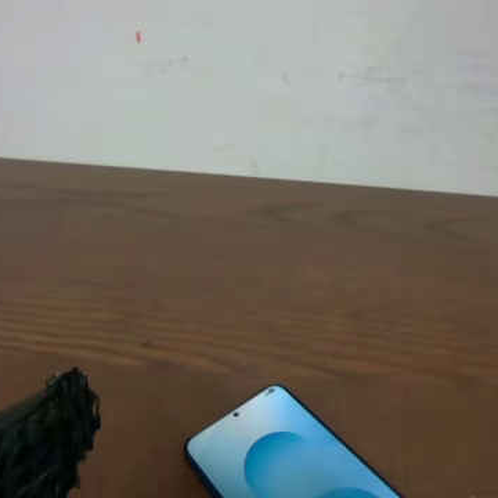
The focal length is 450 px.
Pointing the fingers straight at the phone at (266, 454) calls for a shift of 0.9 inches left and 5.7 inches down.
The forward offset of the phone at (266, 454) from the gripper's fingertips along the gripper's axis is 4.2 inches.
